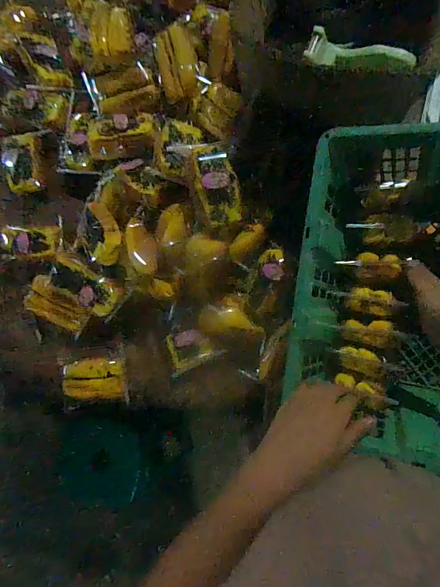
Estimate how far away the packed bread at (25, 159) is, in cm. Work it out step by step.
Opposite edges: (23, 133), (23, 194)
Physical span ≈ 11.4 cm
Span in pixels = 194 - 133 = 61 px
Focal length ≈ 350 px
Depth = focal length · physical span / span in pixels = 350 · 11.4 / 61 = 65.4 cm
